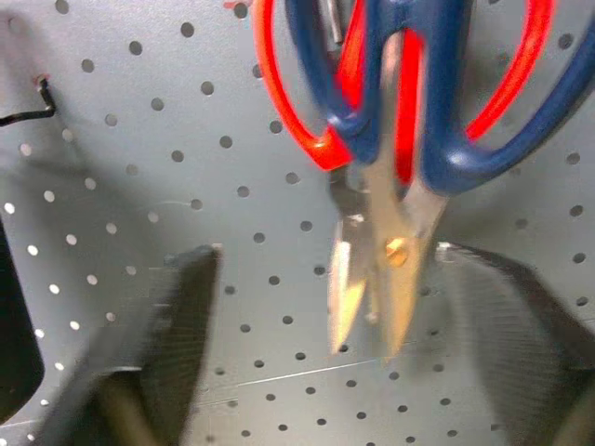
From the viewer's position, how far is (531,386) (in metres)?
0.067

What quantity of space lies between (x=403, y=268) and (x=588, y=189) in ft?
0.346

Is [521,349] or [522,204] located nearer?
[521,349]

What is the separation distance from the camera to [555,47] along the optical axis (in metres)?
0.147

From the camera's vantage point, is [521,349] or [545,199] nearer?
[521,349]

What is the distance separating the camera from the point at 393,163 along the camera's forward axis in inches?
4.46

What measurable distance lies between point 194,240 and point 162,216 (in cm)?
2.0

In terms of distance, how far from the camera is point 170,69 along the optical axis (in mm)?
162

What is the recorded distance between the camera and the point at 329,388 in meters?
0.220

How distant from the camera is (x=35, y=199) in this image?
188 mm

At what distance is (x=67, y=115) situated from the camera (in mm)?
172

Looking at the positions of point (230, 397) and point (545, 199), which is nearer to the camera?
point (545, 199)

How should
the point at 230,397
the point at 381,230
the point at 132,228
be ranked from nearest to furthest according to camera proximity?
the point at 381,230 → the point at 132,228 → the point at 230,397

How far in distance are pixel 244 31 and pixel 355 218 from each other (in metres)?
0.092

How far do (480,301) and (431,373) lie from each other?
0.149 m

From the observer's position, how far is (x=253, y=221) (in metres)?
0.184

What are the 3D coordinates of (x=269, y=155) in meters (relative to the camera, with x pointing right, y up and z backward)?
(-0.012, 0.033, -0.171)

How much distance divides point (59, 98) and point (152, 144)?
0.047 m

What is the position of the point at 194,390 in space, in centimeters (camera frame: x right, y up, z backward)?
(-2.3, -3.8, -8.5)

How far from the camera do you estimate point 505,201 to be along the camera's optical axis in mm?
172

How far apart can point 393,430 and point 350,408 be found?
1.30 inches

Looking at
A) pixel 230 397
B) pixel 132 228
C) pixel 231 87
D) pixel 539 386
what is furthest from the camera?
pixel 230 397

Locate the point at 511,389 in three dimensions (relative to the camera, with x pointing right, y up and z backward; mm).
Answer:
(44, -33, -72)
